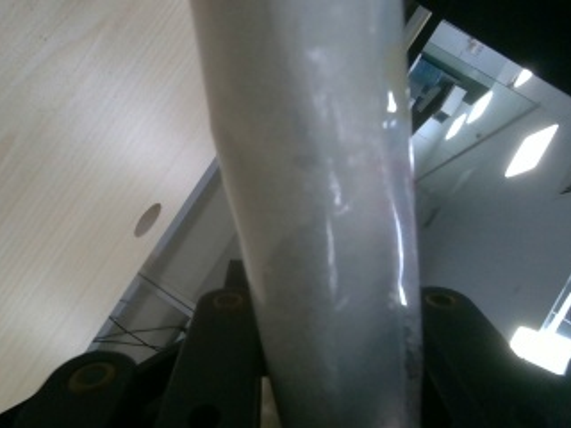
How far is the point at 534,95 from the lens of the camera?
3.103 m

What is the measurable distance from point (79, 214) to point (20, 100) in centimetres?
14.3

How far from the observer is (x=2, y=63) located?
0.616ft

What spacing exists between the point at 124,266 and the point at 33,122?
0.318 meters

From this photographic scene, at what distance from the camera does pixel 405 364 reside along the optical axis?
0.065 metres

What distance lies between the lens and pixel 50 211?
0.293 metres

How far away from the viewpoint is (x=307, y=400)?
65 millimetres

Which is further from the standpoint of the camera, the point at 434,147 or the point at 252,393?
the point at 434,147

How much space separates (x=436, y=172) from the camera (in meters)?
3.844

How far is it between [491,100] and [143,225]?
3.676m

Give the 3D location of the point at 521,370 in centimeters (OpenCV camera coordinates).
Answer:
(3.8, 2.5, 6.2)

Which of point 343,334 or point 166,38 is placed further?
point 166,38

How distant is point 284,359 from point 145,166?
0.370 meters

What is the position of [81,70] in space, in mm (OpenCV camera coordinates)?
(-128, -90, 239)

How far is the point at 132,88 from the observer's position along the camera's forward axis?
0.988 feet

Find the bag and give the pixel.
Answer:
(318, 179)

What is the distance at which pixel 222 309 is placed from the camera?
0.244ft

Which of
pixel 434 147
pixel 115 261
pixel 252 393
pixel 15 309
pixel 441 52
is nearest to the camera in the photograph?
pixel 252 393
